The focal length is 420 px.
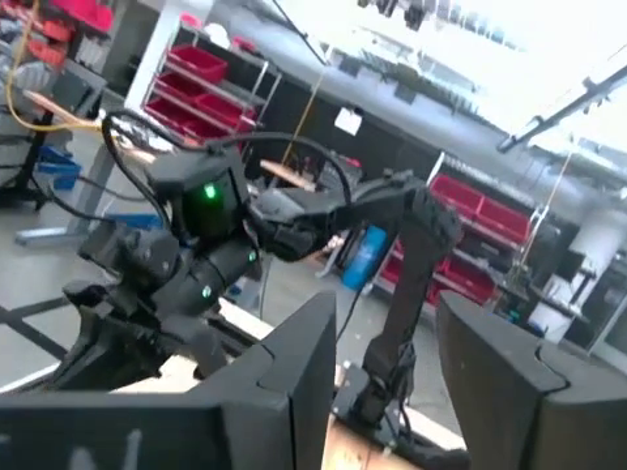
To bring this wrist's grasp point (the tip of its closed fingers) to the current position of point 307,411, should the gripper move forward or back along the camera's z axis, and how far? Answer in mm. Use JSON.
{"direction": "back", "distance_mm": 37}

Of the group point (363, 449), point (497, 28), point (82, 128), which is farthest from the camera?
point (497, 28)

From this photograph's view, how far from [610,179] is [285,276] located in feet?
11.84

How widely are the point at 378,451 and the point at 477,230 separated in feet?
13.29

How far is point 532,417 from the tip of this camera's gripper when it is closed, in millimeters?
52

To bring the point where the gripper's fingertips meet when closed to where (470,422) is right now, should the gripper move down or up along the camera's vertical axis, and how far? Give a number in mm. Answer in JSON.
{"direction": "down", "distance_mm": 17}

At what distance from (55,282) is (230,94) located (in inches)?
126.62

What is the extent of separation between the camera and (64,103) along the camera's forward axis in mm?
2428

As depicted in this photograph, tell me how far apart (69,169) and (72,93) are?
1102mm

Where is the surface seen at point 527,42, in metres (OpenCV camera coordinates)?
(1.809, -1.634, 3.427)

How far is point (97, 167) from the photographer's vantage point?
2709mm

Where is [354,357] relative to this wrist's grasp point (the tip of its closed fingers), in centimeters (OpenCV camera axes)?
(29.1, 88.8, 301.1)

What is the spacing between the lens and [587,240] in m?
4.25

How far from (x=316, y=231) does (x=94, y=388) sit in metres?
0.23

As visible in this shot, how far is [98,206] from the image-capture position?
2853 millimetres

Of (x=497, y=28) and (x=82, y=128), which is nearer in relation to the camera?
(x=82, y=128)

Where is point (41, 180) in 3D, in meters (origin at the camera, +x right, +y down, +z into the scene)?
(-1.817, -0.363, 2.982)

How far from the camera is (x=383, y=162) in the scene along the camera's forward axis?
4.75 metres

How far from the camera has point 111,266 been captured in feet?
1.06

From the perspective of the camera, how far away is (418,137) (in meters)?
4.68

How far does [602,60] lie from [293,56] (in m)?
3.38

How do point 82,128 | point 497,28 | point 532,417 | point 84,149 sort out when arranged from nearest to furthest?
point 532,417
point 82,128
point 497,28
point 84,149

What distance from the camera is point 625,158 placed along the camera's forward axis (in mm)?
4037

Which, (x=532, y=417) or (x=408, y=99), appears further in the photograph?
(x=408, y=99)

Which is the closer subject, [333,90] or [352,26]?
[352,26]

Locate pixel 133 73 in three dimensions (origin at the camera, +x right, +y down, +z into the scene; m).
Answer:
(-2.033, -1.839, 4.998)

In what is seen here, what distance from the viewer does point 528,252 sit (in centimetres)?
416.4
